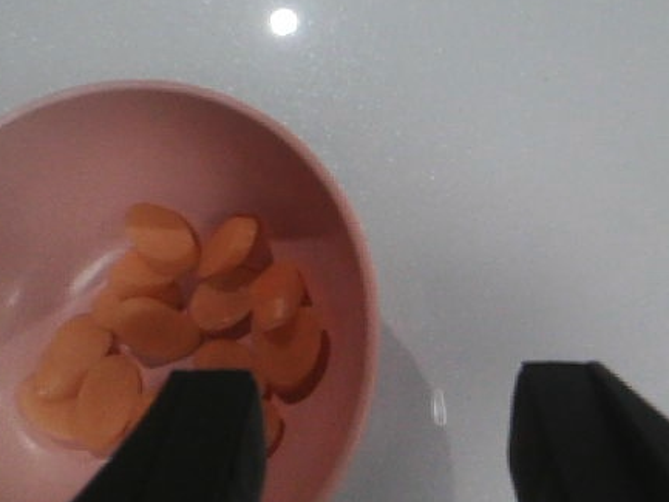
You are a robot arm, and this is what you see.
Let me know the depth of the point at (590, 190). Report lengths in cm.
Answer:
Roughly 24.2cm from the viewpoint.
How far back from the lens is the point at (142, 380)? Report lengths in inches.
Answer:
About 9.3in from the camera.
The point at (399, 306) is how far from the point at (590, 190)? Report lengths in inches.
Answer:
I'd say 2.8in.
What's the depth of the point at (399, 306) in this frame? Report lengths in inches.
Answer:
Depth: 9.5in.
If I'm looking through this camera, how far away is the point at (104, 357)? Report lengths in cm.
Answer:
Depth: 23.4cm.
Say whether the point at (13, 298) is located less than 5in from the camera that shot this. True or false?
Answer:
False
